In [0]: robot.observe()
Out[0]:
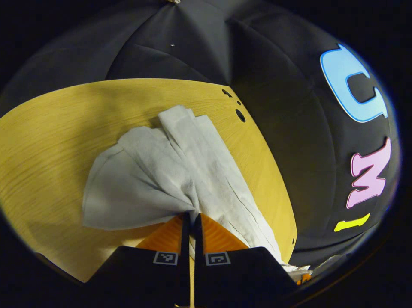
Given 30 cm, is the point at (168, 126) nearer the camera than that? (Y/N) Y
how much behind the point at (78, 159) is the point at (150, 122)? approximately 7.5 cm
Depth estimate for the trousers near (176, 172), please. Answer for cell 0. approximately 14.8 cm
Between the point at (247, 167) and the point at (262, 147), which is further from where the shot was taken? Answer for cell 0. the point at (262, 147)
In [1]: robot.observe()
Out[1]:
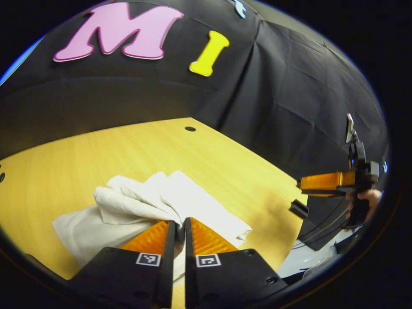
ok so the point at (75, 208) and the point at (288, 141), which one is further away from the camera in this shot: the point at (288, 141)
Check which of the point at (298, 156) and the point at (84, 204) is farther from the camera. the point at (298, 156)
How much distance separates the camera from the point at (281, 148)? approximately 88.4 cm
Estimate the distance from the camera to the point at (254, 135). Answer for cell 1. approximately 91.8 cm
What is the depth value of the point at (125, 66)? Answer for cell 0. approximately 33.6 cm
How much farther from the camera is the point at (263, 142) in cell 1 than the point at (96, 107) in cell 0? 82.3 cm
